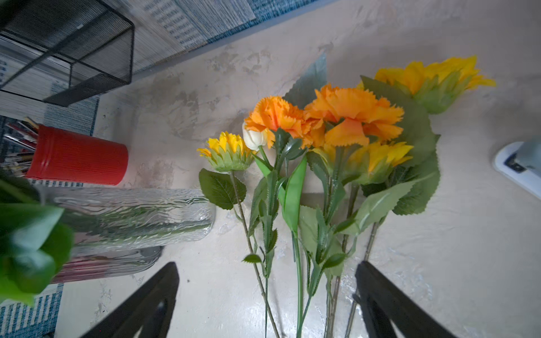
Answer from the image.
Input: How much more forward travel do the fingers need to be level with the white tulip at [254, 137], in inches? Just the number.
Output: 7.3
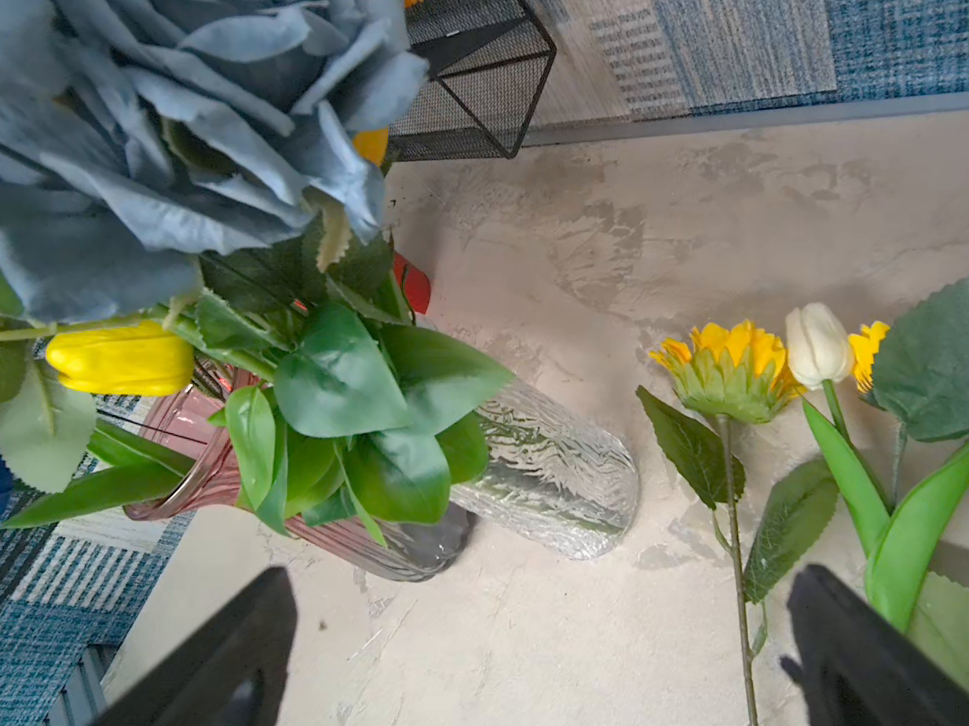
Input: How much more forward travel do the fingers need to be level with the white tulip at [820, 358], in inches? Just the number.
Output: 7.3
